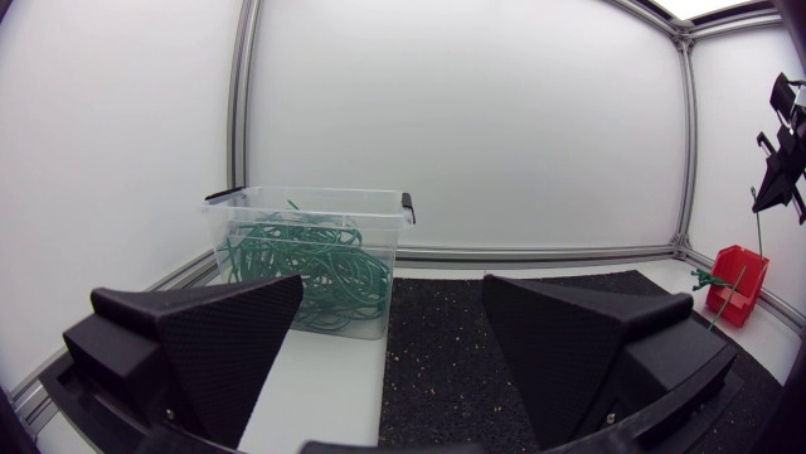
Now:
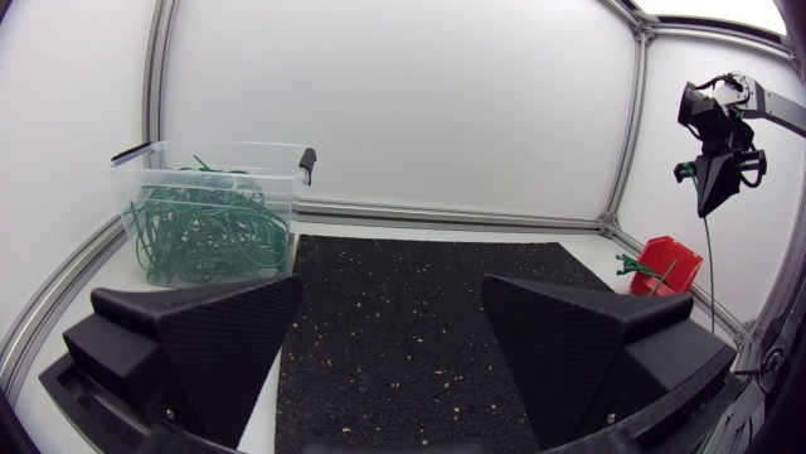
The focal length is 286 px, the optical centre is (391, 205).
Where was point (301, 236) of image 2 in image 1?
[395, 279]
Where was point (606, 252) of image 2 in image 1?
[681, 274]
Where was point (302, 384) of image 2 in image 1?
[406, 411]
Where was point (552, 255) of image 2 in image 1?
[631, 282]
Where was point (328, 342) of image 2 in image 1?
[430, 373]
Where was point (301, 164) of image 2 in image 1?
[404, 204]
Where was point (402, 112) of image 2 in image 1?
[481, 157]
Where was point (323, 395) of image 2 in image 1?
[427, 421]
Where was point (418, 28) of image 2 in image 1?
[486, 74]
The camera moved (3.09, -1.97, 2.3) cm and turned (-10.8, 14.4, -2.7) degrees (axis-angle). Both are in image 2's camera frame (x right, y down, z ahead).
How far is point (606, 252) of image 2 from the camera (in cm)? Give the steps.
Same point in image 1: (681, 274)
Lens distortion: too large to triangulate
Estimated depth ≈ 65.2 cm
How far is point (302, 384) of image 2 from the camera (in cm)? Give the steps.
Same point in image 1: (406, 411)
Lens distortion: too large to triangulate
Estimated depth ≈ 22.3 cm
